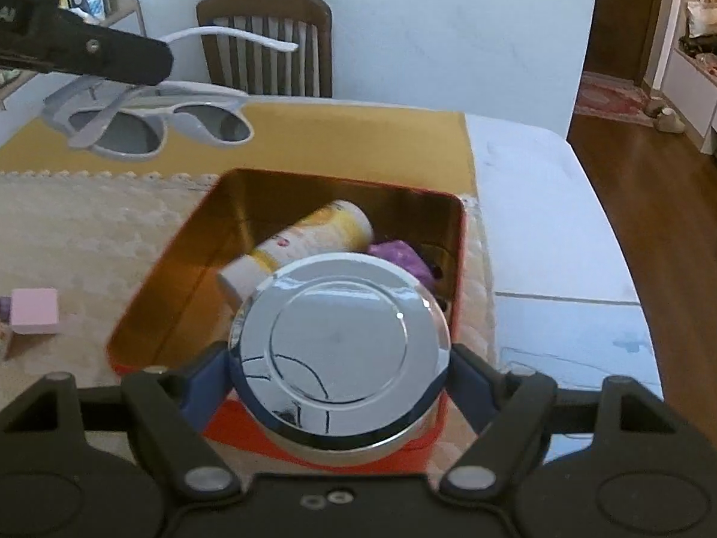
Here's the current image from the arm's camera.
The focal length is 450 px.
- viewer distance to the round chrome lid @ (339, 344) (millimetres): 122
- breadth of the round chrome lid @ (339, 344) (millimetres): 60
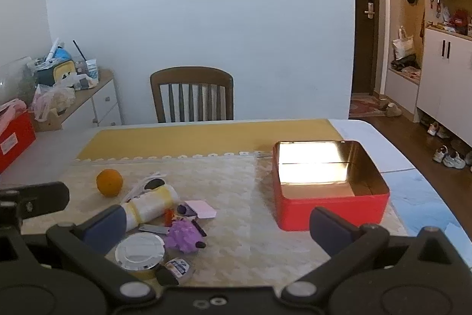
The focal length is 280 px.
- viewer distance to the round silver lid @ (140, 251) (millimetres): 372
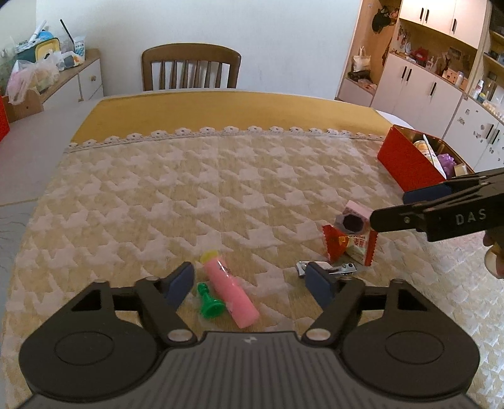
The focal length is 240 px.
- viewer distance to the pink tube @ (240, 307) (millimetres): 145
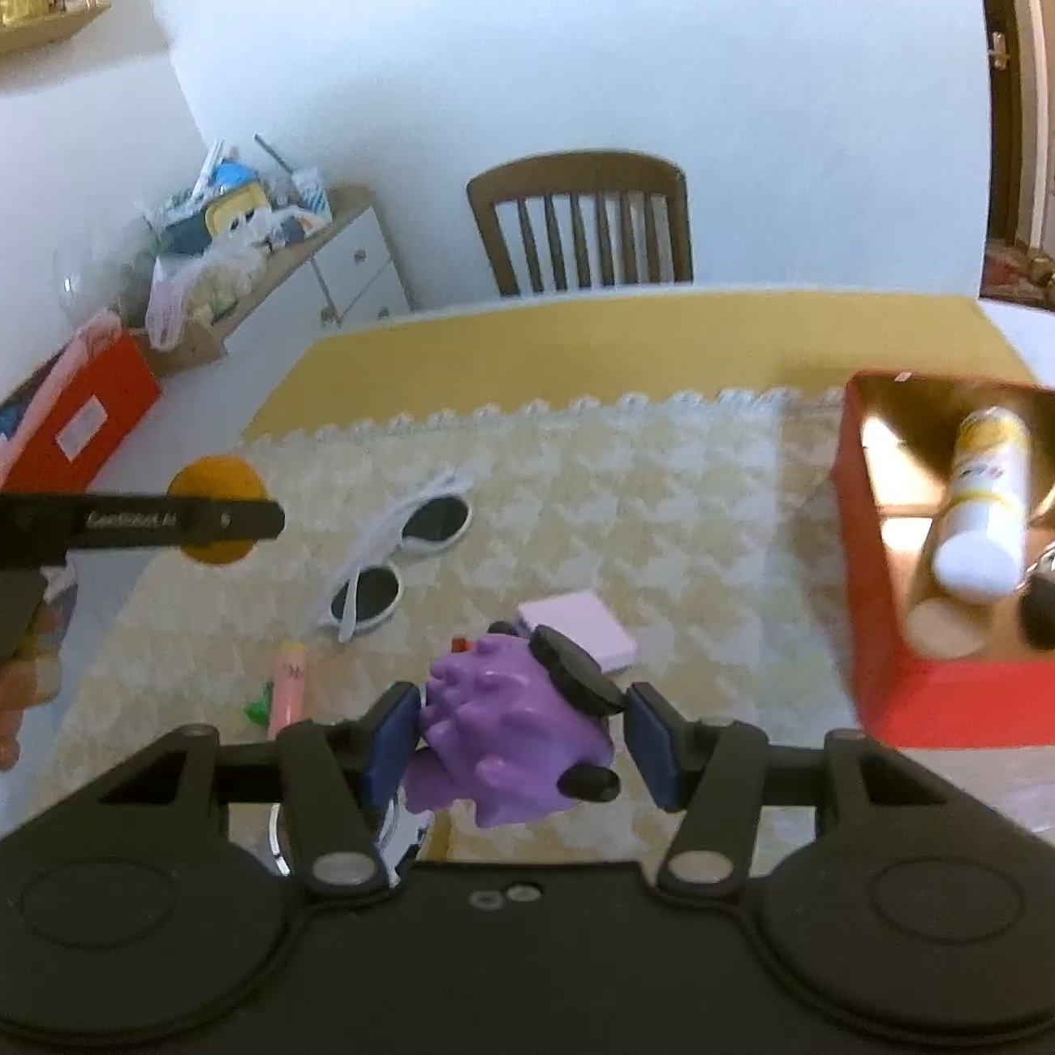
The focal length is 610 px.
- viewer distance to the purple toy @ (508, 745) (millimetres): 128
